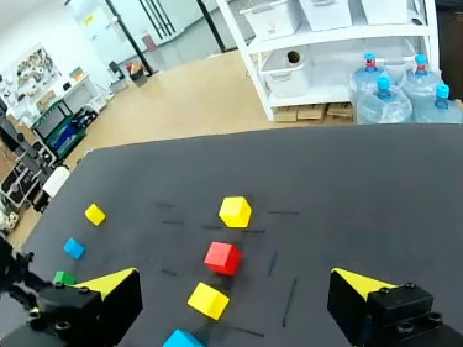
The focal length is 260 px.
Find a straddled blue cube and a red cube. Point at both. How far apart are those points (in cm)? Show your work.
Straddled blue cube: pixel (182, 345), depth ~ 23.6 cm
Red cube: pixel (224, 257), depth ~ 29.7 cm
Offset in the image plane ~ 9.7 cm
Depth offset = 29.7 - 23.6 = 6.1 cm
Straight-line distance = sqrt(offset in the image plane**2 + depth offset**2) = sqrt(9.7**2 + 6.1**2) = 11.5 cm
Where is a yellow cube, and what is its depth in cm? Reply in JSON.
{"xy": [206, 300], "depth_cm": 26.6}
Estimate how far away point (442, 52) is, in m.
0.93
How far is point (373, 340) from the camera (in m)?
0.06
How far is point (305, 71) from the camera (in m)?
1.51
